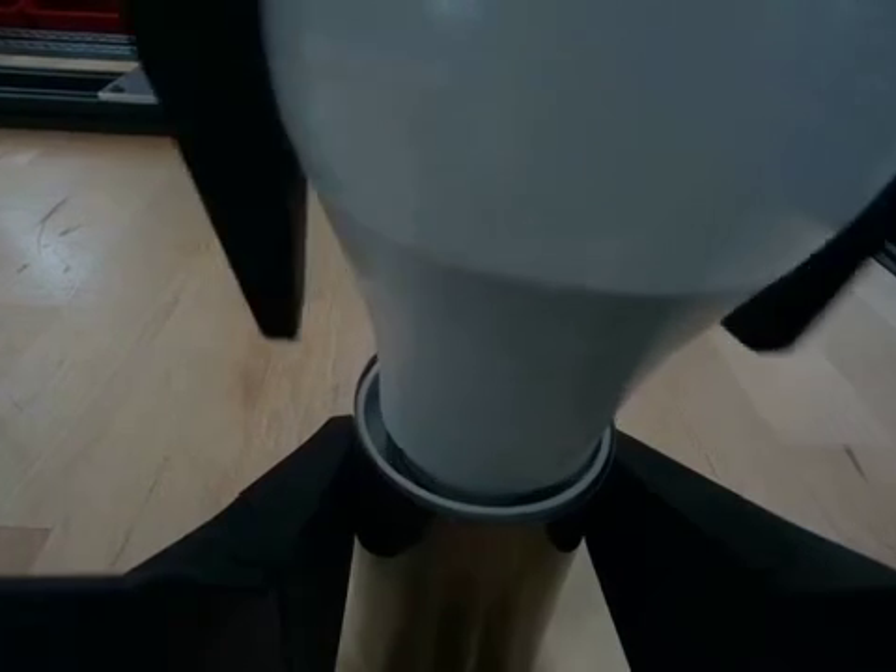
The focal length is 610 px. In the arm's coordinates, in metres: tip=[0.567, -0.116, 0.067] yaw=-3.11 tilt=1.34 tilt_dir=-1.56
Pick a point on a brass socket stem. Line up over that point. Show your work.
Brass socket stem: at (462, 607)
Going straight down, the gripper lands at: (432, 636)
Error right in the image ≈ -0.002 m
Error up in the image ≈ -0.026 m, ignoring height (the point only appears above the landing spot because of the viewpoint)
Image right, in the arm's axes = (cos(yaw), sin(yaw)) = (cos(-3.11), sin(-3.11)) = (-1.000, -0.032)
Image up, in the arm's axes = (-sin(yaw), cos(yaw)) = (0.032, -1.000)
Move = error right · image right + error up · image up = -0.002 · (-1.000, -0.032) + (-0.026) · (0.032, -1.000) = (0.001, 0.026) m
Target = tip + move = (0.567, -0.116) + (0.001, 0.026) = (0.568, -0.090) m
Distance to move = √(0.001² + 0.026²) = 0.026 m
Already lined up (within 0.02 m)? 0.026 ≥ 0.02, so no
